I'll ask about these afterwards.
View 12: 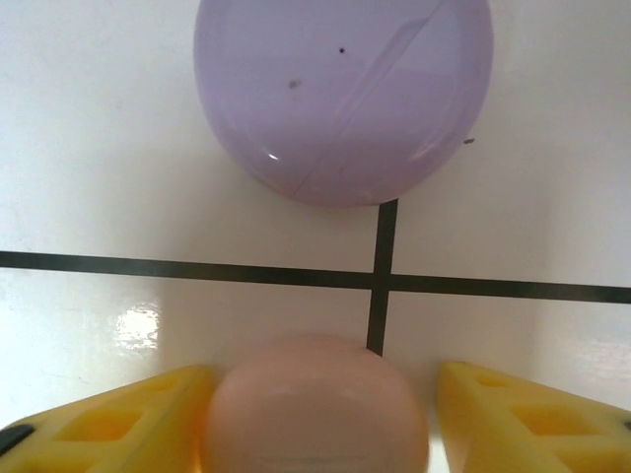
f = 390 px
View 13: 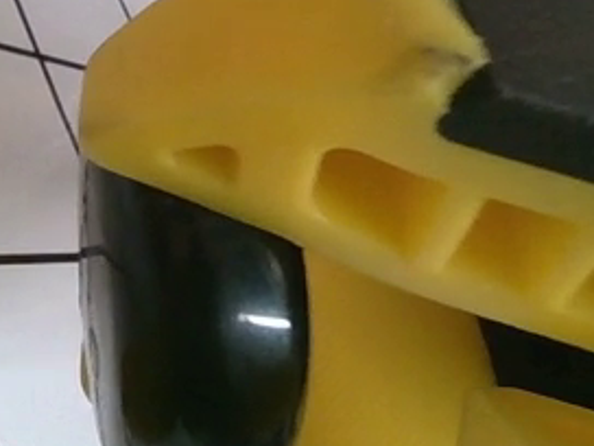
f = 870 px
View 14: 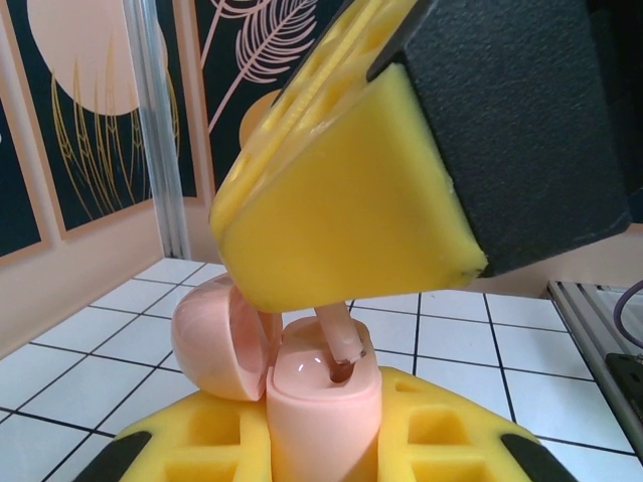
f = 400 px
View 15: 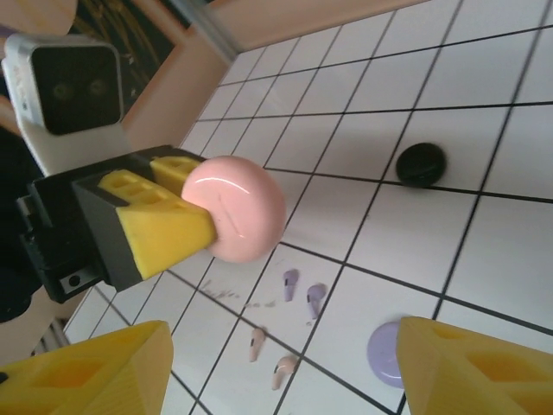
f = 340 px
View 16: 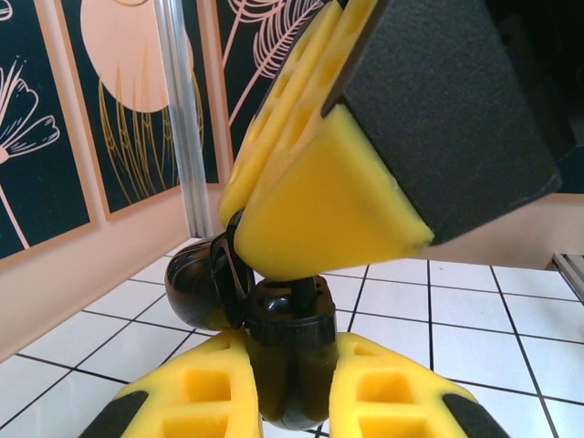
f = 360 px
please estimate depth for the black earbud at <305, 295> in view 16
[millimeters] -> 80
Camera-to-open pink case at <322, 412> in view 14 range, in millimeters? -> 68
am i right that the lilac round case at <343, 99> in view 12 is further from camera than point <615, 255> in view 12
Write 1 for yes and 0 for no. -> 0
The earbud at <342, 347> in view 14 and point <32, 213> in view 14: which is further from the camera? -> point <32, 213> in view 14
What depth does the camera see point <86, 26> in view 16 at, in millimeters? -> 564
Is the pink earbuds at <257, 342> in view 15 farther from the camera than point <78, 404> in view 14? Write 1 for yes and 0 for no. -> 0
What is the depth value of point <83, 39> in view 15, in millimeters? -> 167
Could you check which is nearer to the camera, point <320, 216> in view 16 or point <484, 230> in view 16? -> point <320, 216> in view 16
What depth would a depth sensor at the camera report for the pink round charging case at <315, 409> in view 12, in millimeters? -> 73
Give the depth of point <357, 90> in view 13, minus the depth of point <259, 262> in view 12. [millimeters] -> -20
